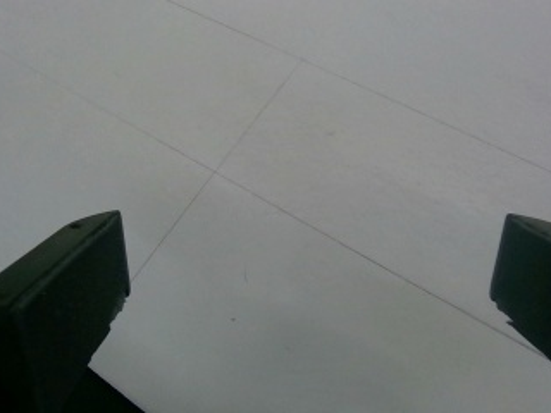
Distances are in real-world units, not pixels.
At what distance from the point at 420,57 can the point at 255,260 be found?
162mm

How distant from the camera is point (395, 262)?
182 mm

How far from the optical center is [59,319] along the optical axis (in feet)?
0.208

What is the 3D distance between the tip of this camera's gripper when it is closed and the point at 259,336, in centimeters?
8.0

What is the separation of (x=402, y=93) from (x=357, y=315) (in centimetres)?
13.2

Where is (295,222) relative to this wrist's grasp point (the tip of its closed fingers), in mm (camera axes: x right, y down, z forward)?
(2, 2, 78)

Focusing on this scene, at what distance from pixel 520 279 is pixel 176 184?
0.527ft

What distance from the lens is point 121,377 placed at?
0.539ft

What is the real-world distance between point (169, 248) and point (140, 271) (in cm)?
1.7

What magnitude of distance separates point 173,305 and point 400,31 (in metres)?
0.215

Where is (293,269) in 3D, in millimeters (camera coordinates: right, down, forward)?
(9, 30, 182)

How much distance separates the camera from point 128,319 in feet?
0.570

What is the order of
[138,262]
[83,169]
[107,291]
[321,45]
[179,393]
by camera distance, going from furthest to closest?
[321,45] > [83,169] > [138,262] > [179,393] > [107,291]

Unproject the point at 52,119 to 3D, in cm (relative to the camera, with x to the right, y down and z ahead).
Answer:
(-13.1, -5.1, 21.8)

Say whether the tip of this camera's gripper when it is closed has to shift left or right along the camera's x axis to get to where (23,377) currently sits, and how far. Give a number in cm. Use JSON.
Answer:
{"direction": "left", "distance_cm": 4.6}

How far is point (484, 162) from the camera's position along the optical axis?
202 mm

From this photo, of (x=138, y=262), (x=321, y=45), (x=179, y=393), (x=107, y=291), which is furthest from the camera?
(x=321, y=45)

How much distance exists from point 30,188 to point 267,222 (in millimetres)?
130

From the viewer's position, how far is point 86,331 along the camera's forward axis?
7.2cm

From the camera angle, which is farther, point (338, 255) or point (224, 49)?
point (224, 49)

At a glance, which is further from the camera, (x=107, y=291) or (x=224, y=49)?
(x=224, y=49)

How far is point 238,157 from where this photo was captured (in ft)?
0.676

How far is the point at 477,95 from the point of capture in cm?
21.9

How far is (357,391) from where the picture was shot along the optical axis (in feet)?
0.528

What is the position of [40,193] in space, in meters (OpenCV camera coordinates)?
(-0.126, -0.007, 0.199)

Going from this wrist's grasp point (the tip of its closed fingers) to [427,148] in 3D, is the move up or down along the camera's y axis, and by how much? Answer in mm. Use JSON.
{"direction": "up", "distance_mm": 38}
